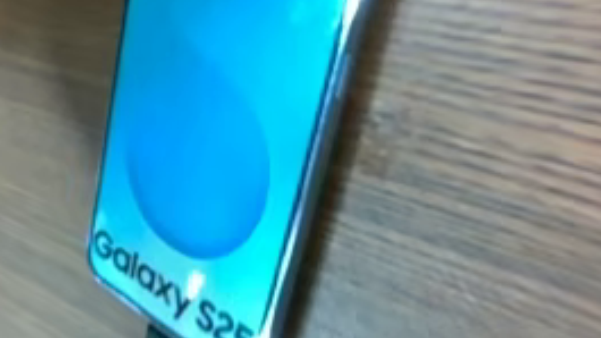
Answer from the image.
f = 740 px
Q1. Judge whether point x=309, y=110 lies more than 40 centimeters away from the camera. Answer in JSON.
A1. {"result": false}

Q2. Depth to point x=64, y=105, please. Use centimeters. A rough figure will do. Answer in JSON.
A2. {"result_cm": 23}

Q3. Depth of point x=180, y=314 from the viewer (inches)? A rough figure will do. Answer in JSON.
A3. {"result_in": 8}

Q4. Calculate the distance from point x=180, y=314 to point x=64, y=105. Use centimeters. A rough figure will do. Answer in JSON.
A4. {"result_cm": 8}

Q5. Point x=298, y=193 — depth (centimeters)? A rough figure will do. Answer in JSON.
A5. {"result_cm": 17}

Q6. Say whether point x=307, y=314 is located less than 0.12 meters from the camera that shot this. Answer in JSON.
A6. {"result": false}

